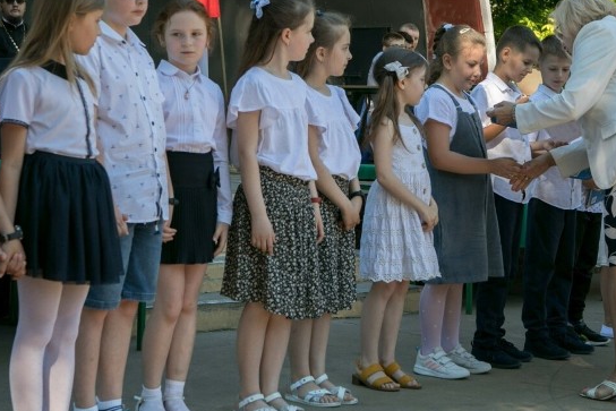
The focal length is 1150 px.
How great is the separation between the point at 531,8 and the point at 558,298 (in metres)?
22.7

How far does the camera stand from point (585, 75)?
4767mm

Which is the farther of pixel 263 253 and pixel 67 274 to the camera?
pixel 263 253

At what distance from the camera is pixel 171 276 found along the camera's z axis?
13.7 ft

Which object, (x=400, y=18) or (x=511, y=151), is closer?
(x=511, y=151)

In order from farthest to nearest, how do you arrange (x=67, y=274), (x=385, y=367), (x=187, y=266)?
(x=385, y=367) → (x=187, y=266) → (x=67, y=274)

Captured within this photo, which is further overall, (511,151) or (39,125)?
(511,151)

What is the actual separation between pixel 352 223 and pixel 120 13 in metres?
1.33

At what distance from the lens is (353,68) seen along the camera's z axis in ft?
40.7

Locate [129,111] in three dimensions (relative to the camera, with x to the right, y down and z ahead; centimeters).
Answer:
(-59, -31, 379)

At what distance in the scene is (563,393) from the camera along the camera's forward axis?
510cm

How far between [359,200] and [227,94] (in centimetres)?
826

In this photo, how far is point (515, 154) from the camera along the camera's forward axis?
5.91 metres

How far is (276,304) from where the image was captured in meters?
4.34

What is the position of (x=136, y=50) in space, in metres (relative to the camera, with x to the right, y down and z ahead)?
(-0.60, -0.54, 3.96)

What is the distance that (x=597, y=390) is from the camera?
4.95m

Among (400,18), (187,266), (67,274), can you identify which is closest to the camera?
(67,274)

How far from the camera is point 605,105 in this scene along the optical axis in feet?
15.9

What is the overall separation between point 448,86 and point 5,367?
245 cm

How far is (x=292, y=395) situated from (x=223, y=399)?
291 mm

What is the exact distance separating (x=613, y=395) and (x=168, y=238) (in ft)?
6.87

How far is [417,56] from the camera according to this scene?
501 cm

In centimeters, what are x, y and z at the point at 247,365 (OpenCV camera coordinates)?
(-23, 61, 442)
